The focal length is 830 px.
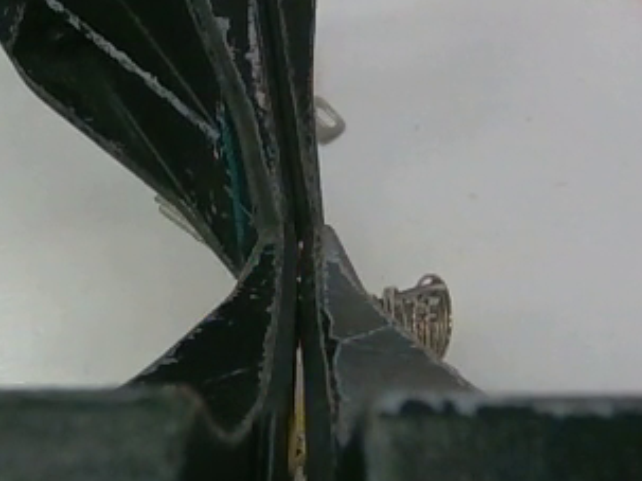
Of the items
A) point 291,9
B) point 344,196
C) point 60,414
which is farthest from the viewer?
point 344,196

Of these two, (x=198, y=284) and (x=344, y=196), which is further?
(x=344, y=196)

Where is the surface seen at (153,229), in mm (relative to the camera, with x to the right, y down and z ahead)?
(-68, -5, 335)

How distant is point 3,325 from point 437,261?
0.563 ft

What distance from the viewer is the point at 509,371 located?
0.329 meters

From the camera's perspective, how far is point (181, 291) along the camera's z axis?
32.3 cm

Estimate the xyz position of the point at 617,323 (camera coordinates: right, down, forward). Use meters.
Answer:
(0.122, 0.034, 0.348)

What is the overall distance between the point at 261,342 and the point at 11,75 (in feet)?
1.019

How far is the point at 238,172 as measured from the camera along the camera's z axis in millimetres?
160

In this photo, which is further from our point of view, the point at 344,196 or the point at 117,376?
the point at 344,196

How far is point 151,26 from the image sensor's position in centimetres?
16.1

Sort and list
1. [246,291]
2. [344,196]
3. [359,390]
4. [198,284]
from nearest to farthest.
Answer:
[359,390], [246,291], [198,284], [344,196]

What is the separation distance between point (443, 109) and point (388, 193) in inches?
2.37

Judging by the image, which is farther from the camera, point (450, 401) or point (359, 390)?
point (359, 390)

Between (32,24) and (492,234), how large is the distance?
0.786 ft

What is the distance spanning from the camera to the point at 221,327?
9.8cm

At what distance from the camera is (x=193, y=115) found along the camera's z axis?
15.9 cm

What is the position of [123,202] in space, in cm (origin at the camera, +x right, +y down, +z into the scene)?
(-8.1, -1.6, 33.9)

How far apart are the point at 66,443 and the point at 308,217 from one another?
5.27 inches

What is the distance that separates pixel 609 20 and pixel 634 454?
1.497ft

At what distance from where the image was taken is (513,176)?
1.242 feet

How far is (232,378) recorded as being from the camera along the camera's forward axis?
8.3 cm

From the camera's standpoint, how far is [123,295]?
31.8 cm
